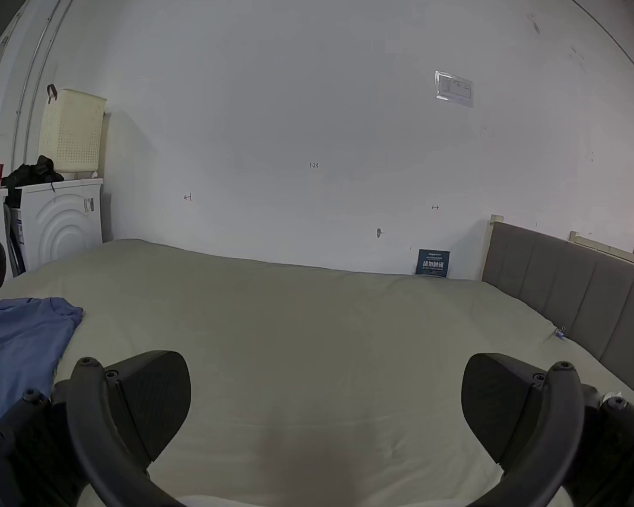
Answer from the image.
| the spot at pixel <188, 164> observed depth | 109.4 cm |
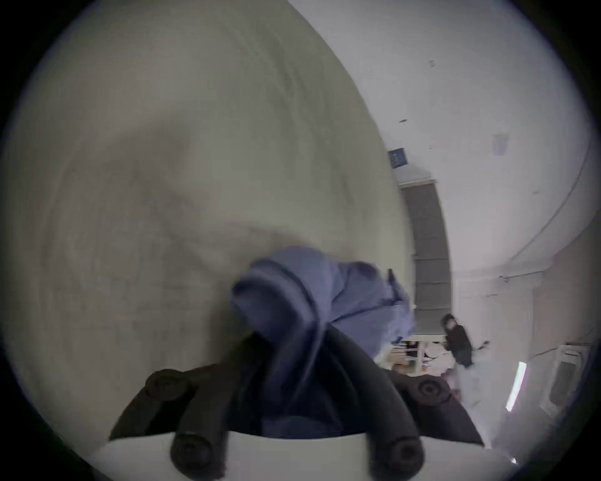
| the spot at pixel <425, 334> observed depth | 81.5 cm |
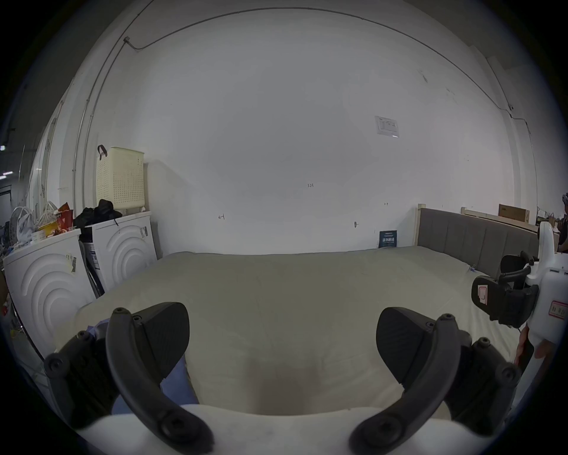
| the spot at pixel <359, 270> observed depth | 81.2 cm |
